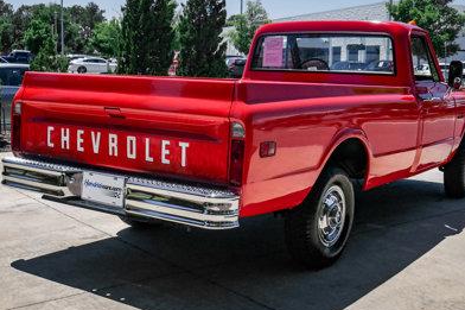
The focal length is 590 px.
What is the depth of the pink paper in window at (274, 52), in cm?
607.8
